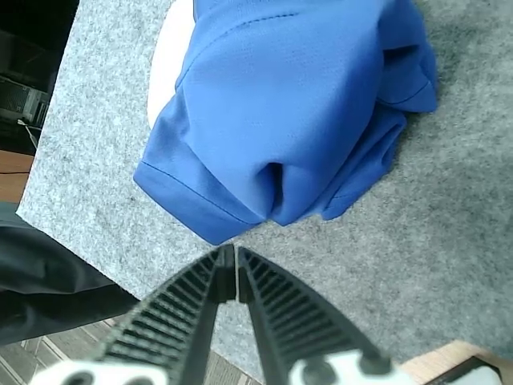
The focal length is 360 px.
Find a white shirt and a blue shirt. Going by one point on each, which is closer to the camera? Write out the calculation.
White shirt: at (169, 56), depth ≈ 22.0 cm
Blue shirt: at (296, 105), depth ≈ 14.7 cm
Compare the depths: 14.7 < 22.0
Closer to the camera: blue shirt
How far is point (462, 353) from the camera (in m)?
0.201
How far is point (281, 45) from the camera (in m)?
0.146
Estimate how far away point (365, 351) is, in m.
0.080
